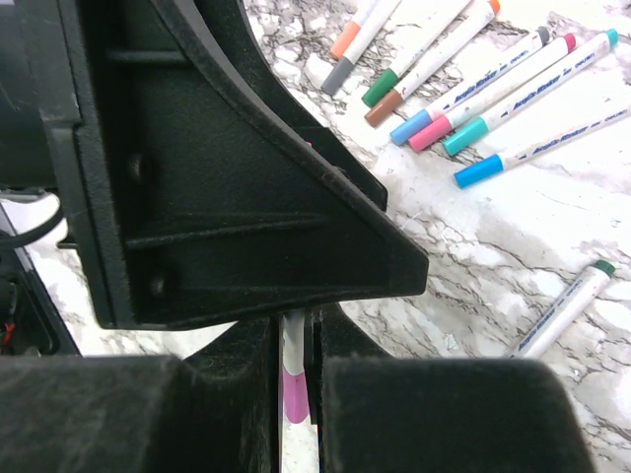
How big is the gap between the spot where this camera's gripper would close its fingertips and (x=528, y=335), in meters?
0.168

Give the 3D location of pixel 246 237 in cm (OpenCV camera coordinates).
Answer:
(-1.8, 0.0, 10.1)

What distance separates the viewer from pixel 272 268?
10.5 cm

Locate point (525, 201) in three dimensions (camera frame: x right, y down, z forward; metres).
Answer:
(0.138, -0.024, 0.255)

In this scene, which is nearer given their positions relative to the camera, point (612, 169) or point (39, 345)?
point (612, 169)

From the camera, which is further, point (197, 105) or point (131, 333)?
point (131, 333)

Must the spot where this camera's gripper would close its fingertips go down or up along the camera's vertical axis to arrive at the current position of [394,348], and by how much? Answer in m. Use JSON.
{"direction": "down", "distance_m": 0.059}

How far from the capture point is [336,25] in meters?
0.335

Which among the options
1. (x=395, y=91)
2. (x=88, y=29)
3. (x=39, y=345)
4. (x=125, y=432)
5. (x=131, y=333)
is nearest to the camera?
(x=125, y=432)

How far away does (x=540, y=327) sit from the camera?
233mm

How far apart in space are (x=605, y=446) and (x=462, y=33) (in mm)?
282

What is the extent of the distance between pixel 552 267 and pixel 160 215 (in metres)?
0.240

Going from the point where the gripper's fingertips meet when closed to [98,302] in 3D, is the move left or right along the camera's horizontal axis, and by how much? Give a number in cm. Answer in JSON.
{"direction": "left", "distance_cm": 4.5}

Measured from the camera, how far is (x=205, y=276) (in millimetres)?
104

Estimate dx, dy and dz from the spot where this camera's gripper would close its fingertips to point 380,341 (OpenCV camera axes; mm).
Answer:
(52, 56, 130)

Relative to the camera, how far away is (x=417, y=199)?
28.4cm

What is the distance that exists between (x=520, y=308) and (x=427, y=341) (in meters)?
0.063

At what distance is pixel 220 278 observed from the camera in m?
0.105

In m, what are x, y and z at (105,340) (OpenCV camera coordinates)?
(-0.213, 0.102, 0.385)

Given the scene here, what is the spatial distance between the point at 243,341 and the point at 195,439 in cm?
5.2

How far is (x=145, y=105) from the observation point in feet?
0.284

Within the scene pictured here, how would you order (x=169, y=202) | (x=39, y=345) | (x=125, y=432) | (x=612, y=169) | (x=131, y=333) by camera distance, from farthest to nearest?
1. (x=39, y=345)
2. (x=131, y=333)
3. (x=612, y=169)
4. (x=169, y=202)
5. (x=125, y=432)

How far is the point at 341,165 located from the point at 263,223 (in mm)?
80

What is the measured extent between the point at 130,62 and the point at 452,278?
23.7 cm

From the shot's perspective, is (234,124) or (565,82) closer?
(234,124)

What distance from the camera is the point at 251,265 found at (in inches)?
4.11

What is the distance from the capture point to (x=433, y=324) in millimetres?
266
